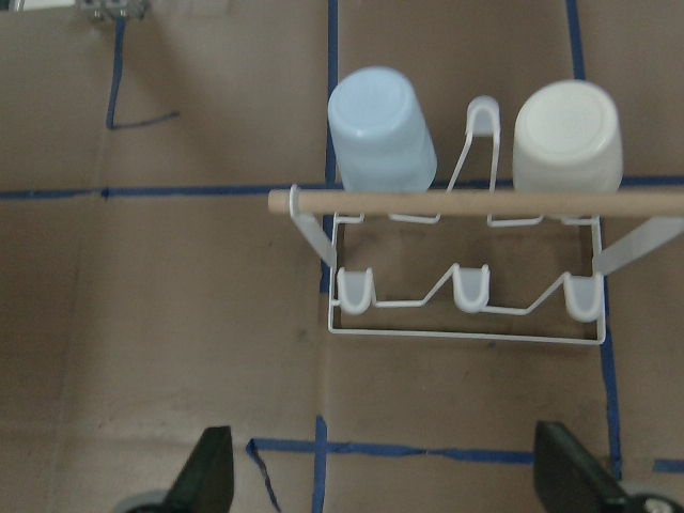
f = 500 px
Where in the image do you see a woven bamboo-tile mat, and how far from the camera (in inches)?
not in the image

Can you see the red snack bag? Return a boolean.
false

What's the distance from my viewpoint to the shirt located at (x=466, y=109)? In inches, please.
not in frame

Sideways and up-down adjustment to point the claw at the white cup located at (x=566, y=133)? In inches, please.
right 4.9 inches / up 4.6 inches

